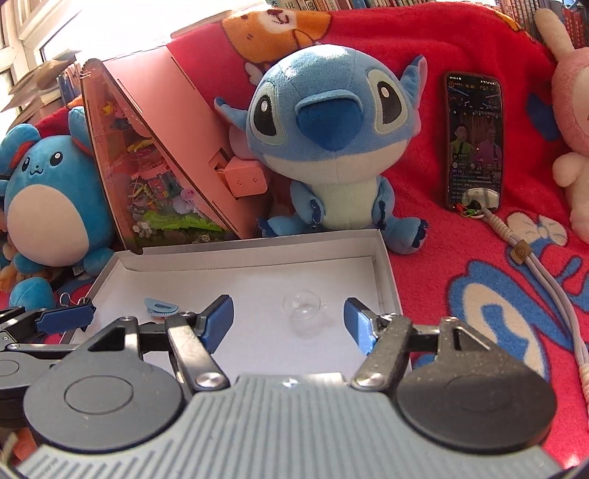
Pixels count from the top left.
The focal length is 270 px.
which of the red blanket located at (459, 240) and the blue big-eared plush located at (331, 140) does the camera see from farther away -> the red blanket
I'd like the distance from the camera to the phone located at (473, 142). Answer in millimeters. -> roughly 250 mm
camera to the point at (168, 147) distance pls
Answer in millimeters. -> roughly 216 mm
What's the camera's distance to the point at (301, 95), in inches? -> roughly 6.9 in
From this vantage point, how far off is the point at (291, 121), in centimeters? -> roughly 18.8 cm
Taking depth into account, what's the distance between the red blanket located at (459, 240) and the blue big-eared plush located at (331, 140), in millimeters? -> roughly 171 mm
